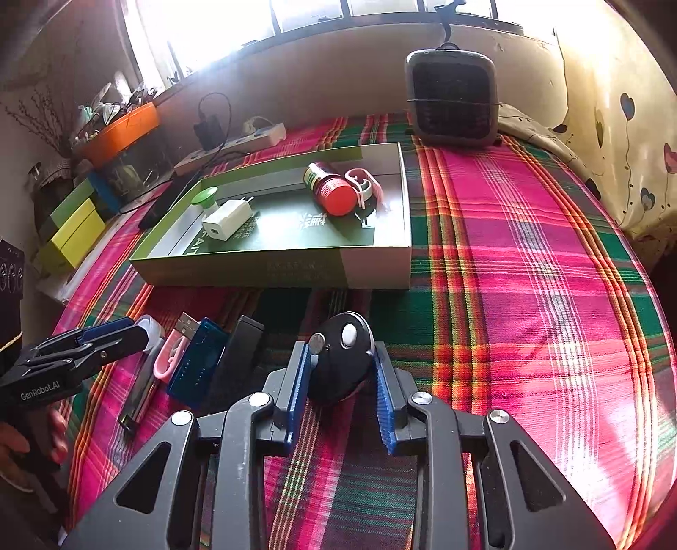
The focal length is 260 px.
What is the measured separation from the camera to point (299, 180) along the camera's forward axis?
25.9 centimetres

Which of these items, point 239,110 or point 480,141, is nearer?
point 480,141

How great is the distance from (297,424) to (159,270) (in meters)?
0.186

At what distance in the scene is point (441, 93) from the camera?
231mm

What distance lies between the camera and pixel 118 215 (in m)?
0.452

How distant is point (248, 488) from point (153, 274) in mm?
216

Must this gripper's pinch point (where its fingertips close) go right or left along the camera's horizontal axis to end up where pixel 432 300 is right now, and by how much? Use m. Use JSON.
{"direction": "right", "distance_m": 0.055}

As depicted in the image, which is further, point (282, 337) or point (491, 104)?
point (491, 104)

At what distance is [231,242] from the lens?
22.3cm

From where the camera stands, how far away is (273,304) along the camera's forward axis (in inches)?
6.62

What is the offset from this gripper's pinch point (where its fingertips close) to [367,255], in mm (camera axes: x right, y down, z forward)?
(15, -52, 8)

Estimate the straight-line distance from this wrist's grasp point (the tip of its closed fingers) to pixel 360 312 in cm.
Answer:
3.2

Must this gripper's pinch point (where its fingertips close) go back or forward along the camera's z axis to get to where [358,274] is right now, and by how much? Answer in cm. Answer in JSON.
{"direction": "forward", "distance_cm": 2.1}

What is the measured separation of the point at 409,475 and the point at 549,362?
9.4 centimetres

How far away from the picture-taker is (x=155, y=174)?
0.527 metres

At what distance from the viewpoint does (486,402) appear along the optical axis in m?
0.100

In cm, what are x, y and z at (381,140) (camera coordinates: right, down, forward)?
(6.4, -20.4, 32.7)

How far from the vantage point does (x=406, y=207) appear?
15.1 centimetres

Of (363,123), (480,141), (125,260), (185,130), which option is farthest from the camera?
(185,130)

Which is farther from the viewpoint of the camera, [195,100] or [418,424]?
[195,100]

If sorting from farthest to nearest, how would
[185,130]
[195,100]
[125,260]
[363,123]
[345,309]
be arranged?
[185,130] → [195,100] → [363,123] → [125,260] → [345,309]

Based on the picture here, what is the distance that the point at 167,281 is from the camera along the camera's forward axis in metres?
0.198

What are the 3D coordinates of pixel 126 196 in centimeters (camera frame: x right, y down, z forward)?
(-54.5, -22.6, 48.0)

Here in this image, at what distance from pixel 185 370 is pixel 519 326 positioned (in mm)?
191

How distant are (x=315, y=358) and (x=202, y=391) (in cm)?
7.2

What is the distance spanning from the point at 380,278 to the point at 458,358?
0.208 feet

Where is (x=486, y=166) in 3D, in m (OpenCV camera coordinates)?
(0.169, -0.133, 0.237)
